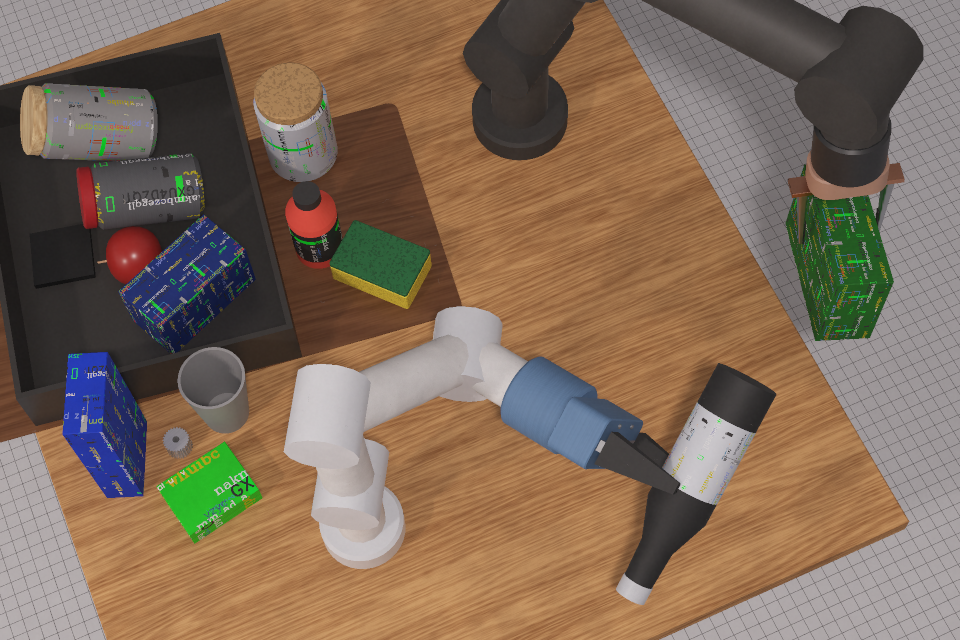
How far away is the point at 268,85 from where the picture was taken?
71.46 inches

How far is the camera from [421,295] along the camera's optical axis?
184.8 cm

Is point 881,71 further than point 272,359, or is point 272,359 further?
point 272,359

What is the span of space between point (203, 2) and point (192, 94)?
100.2 centimetres

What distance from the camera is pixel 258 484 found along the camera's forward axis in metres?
1.76

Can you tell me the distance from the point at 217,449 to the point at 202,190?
29.7cm

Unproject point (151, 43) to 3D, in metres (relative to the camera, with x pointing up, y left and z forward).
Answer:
(0.340, 0.404, 2.012)

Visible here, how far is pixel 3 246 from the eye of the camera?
1843 millimetres

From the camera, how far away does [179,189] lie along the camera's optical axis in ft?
5.96

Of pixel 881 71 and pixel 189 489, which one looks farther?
pixel 189 489

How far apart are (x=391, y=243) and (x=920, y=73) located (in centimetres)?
133.5

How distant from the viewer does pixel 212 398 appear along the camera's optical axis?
1.80 m

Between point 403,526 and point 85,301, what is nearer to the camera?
point 403,526

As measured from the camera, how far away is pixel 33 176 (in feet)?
6.33

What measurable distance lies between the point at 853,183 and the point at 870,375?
101.5 centimetres

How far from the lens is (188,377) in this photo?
1732 millimetres

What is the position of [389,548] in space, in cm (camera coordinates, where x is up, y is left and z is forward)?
(-23.6, 9.3, 168.8)
